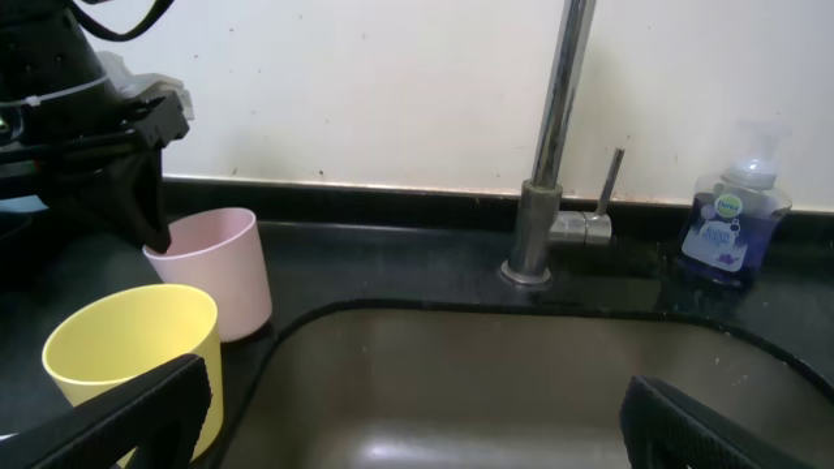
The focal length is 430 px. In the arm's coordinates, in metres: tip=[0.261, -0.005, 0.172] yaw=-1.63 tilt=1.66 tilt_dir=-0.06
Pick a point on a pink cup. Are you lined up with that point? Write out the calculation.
Pink cup: at (214, 266)
Going straight down, the gripper lands: below the image
Error right in the image ≈ -0.138 m
Error up in the image ≈ 0.146 m
Image right, in the arm's axes = (cos(yaw), sin(yaw)) = (cos(-1.63), sin(-1.63)) = (-0.059, -0.998)
Image up, in the arm's axes = (-sin(yaw), cos(yaw)) = (0.998, -0.059)
Move = error right × image right + error up × image up = -0.138 × (-0.059, -0.998) + 0.146 × (0.998, -0.059) = (0.154, 0.129) m
Goal = tip + move = (0.261, -0.005) + (0.154, 0.129) = (0.415, 0.124) m
Distance to move = √(0.154² + 0.129²) = 0.201 m
Lined up (within 0.02 m)? 0.201 ≥ 0.02, so no
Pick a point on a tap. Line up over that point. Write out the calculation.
Tap: at (560, 143)
Going straight down, the gripper lands: below the image
Error right in the image ≈ 0.097 m
Error up in the image ≈ 0.268 m
Image right, in the arm's axes = (cos(yaw), sin(yaw)) = (cos(-1.63), sin(-1.63)) = (-0.059, -0.998)
Image up, in the arm's axes = (-sin(yaw), cos(yaw)) = (0.998, -0.059)
Move = error right × image right + error up × image up = 0.097 × (-0.059, -0.998) + 0.268 × (0.998, -0.059) = (0.262, -0.113) m
Goal = tip + move = (0.261, -0.005) + (0.262, -0.113) = (0.523, -0.118) m
Distance to move = √(0.262² + (-0.113)²) = 0.285 m
Lined up already (within 0.02 m)? 0.285 ≥ 0.02, so no
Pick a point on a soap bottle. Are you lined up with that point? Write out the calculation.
Soap bottle: at (736, 214)
Going straight down, the gripper lands: below the image
Error right in the image ≈ 0.271 m
Error up in the image ≈ 0.290 m
Image right, in the arm's axes = (cos(yaw), sin(yaw)) = (cos(-1.63), sin(-1.63)) = (-0.059, -0.998)
Image up, in the arm's axes = (-sin(yaw), cos(yaw)) = (0.998, -0.059)
Move = error right × image right + error up × image up = 0.271 × (-0.059, -0.998) + 0.290 × (0.998, -0.059) = (0.273, -0.288) m
Goal = tip + move = (0.261, -0.005) + (0.273, -0.288) = (0.534, -0.293) m
Distance to move = √(0.273² + (-0.288)²) = 0.397 m
Lined up (within 0.02 m)? 0.397 ≥ 0.02, so no
